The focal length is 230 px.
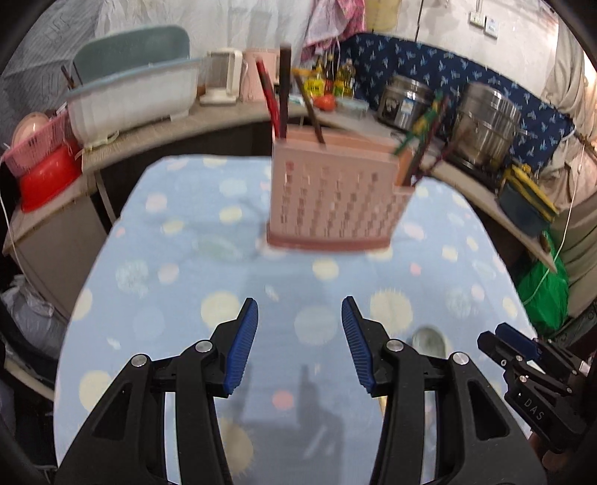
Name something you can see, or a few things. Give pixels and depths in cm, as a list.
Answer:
- white tub (134, 100): 38.3 cm
- curved counter (231, 112): 62.1 cm

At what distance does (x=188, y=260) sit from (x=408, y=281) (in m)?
0.298

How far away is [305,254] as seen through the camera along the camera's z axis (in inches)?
12.11

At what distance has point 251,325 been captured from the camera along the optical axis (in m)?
0.109

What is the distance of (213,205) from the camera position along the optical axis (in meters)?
0.346

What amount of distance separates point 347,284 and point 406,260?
0.379 feet

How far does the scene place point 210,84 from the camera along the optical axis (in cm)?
69.3

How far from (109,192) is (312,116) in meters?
0.538

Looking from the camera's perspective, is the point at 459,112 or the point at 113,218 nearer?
the point at 113,218

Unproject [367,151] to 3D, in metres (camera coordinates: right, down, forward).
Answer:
(0.091, -0.121, 0.281)

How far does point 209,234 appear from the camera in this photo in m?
0.307

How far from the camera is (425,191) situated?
1.552 ft

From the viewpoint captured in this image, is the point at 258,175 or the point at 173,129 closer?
the point at 258,175

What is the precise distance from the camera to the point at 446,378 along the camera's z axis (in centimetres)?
6.0

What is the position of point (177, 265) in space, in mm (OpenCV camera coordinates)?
(-154, 30, 263)

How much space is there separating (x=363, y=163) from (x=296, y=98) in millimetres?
853

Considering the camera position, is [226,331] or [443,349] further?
[443,349]

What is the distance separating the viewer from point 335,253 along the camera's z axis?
1.037 feet
